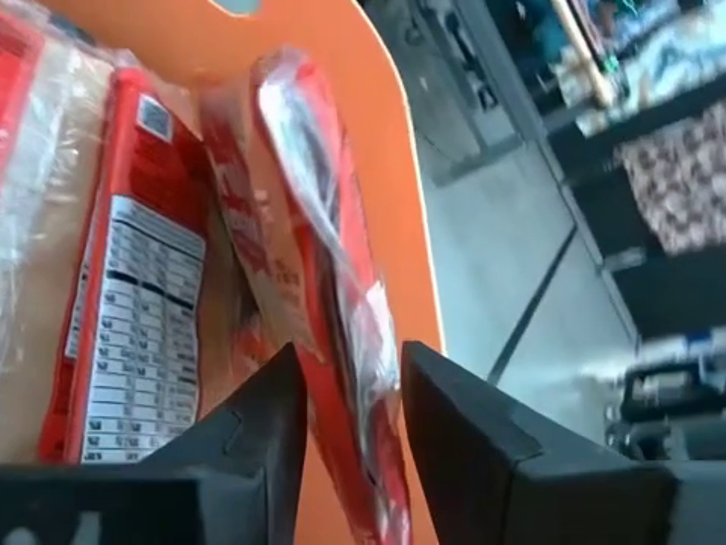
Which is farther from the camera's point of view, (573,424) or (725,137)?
(725,137)

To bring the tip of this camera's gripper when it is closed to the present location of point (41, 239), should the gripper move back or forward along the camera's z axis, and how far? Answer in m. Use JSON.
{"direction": "forward", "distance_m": 0.022}

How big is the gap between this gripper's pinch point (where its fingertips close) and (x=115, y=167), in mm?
97

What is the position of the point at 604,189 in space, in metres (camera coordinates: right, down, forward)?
(1.895, -0.652, 4.089)

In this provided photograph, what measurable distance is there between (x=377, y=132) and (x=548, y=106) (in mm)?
2516

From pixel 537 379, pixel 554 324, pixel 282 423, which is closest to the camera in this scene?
pixel 282 423

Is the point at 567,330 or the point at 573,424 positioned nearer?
the point at 573,424

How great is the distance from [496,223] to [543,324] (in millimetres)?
673

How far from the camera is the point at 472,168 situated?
266.6cm

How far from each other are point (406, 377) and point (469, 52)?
9.316 feet

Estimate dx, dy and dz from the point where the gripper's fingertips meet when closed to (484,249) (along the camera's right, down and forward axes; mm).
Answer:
(656, -147, 2652)

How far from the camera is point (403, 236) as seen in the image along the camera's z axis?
0.19 m

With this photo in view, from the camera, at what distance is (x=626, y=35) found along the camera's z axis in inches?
99.50

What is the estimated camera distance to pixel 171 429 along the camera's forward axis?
0.463 ft

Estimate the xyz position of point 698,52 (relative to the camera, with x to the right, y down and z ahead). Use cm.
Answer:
(219.4, -145.1, 346.5)

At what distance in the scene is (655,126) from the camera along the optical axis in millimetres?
3762

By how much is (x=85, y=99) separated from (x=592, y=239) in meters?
4.56

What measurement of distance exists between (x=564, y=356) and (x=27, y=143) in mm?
3381

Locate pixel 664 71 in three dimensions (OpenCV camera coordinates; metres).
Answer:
(2.044, -1.367, 3.559)

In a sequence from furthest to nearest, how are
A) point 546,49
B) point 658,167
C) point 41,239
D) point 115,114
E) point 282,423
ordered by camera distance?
point 658,167 > point 546,49 > point 115,114 > point 41,239 > point 282,423

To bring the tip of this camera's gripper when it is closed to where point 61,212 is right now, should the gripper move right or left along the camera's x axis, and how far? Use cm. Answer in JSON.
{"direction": "left", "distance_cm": 9.0}

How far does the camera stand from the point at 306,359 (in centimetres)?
9.0

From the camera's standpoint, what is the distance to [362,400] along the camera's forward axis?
0.285 ft

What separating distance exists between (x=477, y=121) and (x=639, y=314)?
2.57m

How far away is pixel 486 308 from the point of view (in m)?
2.56

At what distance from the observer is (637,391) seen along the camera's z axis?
350.1 cm

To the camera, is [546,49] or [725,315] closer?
[546,49]
